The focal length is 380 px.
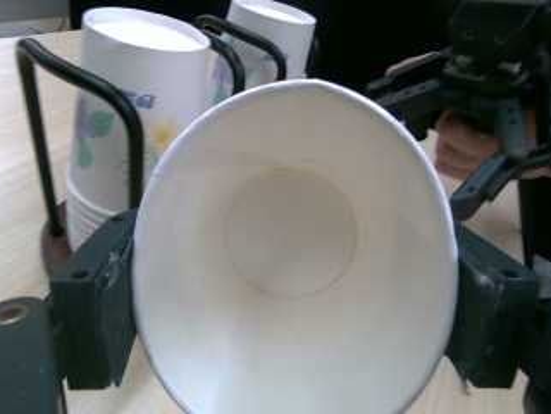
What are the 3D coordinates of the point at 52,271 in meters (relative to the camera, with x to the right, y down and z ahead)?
(-0.121, 0.035, 0.191)

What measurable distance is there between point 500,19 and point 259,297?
22.7 cm

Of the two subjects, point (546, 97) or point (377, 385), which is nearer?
point (377, 385)

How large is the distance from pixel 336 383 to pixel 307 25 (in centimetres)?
20.2

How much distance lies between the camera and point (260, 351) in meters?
0.094

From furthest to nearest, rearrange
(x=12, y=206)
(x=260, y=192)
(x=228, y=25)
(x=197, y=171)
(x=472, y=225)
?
(x=472, y=225), (x=12, y=206), (x=228, y=25), (x=260, y=192), (x=197, y=171)

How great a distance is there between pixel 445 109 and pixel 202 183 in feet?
0.781

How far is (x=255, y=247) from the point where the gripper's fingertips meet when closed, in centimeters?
0.7

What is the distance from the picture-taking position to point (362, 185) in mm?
97

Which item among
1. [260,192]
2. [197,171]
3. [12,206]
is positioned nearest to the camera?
[197,171]

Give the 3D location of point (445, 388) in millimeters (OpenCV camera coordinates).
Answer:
(99, 107, 230)

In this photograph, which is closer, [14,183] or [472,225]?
[14,183]

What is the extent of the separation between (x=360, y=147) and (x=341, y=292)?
4.3cm

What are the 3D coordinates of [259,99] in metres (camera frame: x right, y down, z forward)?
(-0.003, -0.022, 0.076)

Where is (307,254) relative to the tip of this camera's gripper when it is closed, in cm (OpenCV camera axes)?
(1.1, 0.7, 0.0)

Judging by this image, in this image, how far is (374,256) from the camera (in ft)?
0.332

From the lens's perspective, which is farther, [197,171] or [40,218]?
[40,218]

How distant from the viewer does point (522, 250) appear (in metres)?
0.393

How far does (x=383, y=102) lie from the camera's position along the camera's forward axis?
0.885 ft

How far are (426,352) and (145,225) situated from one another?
0.064 m

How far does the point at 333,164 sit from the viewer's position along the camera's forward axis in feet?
0.318

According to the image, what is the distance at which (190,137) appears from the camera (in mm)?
76

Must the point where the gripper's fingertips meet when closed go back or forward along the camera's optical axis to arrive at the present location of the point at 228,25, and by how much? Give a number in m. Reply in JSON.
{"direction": "forward", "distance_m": 0.092}

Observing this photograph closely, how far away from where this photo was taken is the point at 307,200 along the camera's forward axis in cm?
10.9

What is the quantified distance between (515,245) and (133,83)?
1.304ft

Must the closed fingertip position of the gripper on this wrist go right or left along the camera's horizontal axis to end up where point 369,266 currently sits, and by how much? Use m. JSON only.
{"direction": "right", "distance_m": 0.026}

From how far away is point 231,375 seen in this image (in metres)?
0.086
